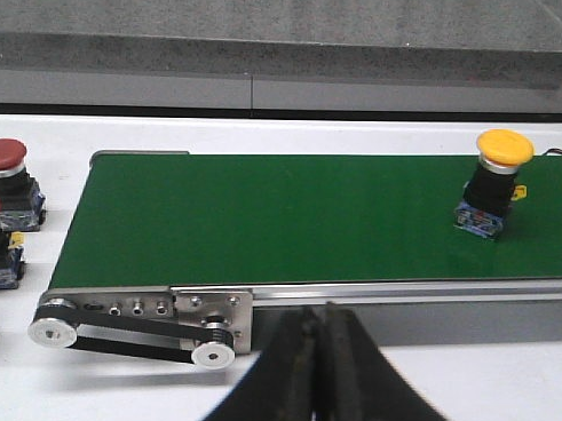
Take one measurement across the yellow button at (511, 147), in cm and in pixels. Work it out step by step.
Physical span ≈ 3.8 cm
Edge pixels: (479, 147), (533, 147)
Apparent span = 533 - 479 = 54 px
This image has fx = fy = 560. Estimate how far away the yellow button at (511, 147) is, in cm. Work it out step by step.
Distance from the camera = focal length * physical span / apparent span = 560 * 3.8 / 54 = 39.4 cm
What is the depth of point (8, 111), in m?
0.624
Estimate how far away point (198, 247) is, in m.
0.389
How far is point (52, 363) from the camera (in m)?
0.391
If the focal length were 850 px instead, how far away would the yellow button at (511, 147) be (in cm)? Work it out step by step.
Distance from the camera = focal length * physical span / apparent span = 850 * 3.8 / 54 = 59.8 cm
